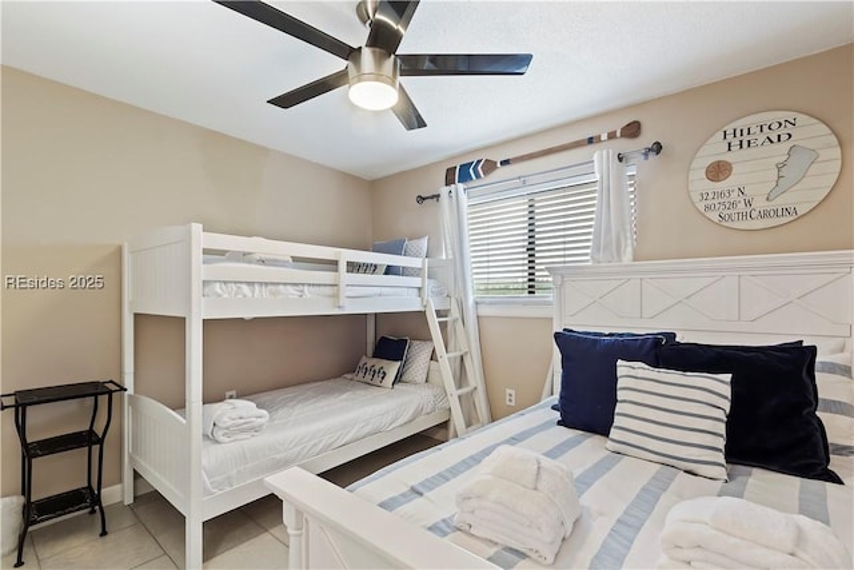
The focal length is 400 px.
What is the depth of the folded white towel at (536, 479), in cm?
104.8
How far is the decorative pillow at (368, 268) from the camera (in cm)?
311.3
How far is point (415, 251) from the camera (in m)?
3.316
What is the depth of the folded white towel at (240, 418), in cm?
203.5
